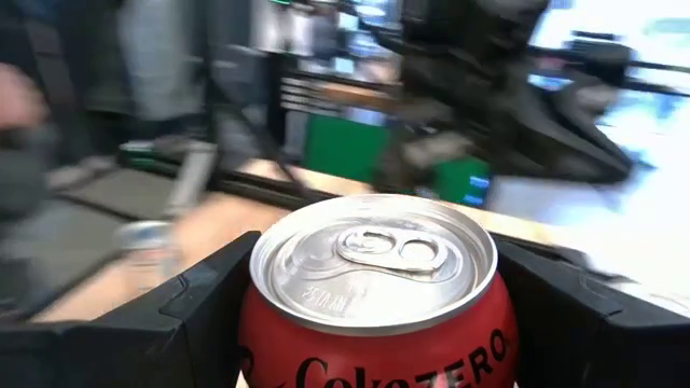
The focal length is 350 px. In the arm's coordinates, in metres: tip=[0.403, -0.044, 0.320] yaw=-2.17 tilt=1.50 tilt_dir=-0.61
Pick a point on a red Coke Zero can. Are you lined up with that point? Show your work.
Red Coke Zero can: at (371, 259)
Where the gripper would land if lowered vertically: (376, 250)
Gap right in the image ≈ -0.006 m
Gap up in the image ≈ -0.026 m
Image right, in the arm's axes = (cos(yaw), sin(yaw)) = (cos(-2.17), sin(-2.17)) = (-0.564, -0.826)
Image up, in the arm's axes = (-sin(yaw), cos(yaw)) = (0.826, -0.564)
Move = gap right * image right + gap up * image up = -0.006 * (-0.564, -0.826) + (-0.026) * (0.826, -0.564) = (-0.018, 0.020) m
New position = tip + move = (0.403, -0.044) + (-0.018, 0.020) = (0.385, -0.024) m
Distance to move = sqrt((-0.018)^2 + 0.020^2) = 0.027 m
Lined up (within 0.02 m)? 0.027 >= 0.02, so no
